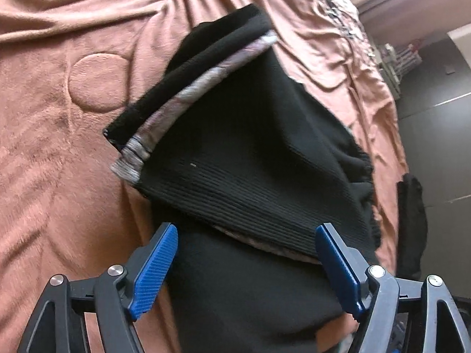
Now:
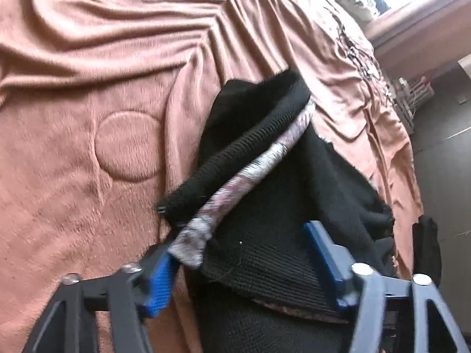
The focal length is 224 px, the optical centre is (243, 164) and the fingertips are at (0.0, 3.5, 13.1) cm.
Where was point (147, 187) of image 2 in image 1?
[114, 116]
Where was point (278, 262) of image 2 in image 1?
[237, 187]
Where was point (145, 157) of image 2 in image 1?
[114, 90]
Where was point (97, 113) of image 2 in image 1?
[72, 56]
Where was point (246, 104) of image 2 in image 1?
[203, 39]
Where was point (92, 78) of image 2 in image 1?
[68, 27]
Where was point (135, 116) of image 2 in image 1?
[106, 56]
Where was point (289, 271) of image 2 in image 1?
[249, 198]
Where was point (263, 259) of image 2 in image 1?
[220, 183]
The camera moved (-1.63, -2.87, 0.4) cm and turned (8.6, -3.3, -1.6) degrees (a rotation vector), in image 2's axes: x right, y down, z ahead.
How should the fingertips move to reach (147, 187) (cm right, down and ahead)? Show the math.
In image 1: (114, 116)
Lens distortion: too large to triangulate
Estimated depth ≈ 13.3 cm
Right of the camera ≈ -6.1 cm
Down from the camera ≈ 1.4 cm
From the fingertips = (right, down, depth) - fingertips = (-6.1, 1.4, 13.3) - (0.0, 3.5, 13.1) = (-6.1, -2.1, 0.2) cm
Would the fingertips close on that exact spot? no
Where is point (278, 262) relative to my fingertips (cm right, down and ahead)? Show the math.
In image 1: (237, 187)
Lens distortion: too large to triangulate
Estimated depth ≈ 11.3 cm
Right of the camera ≈ 1.9 cm
Down from the camera ≈ 5.3 cm
From the fingertips = (right, down, depth) - fingertips = (1.9, 5.3, 11.3) - (0.0, 3.5, 13.1) = (1.9, 1.8, -1.8) cm
Would the fingertips close on that exact spot? maybe
